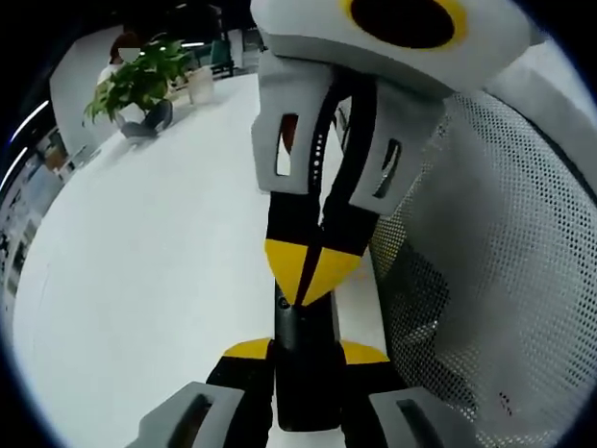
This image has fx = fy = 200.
> How much distance separates the camera from the white cup near <204, 87>?
Roughly 0.496 meters from the viewpoint.
> Which is the more faraway one, the black remote control near <304, 377> or the white table near <154, 252>?
The farther one is the white table.
> Distance, the black remote control near <304, 377> to the white table near <154, 252>?
About 0.190 meters apart.
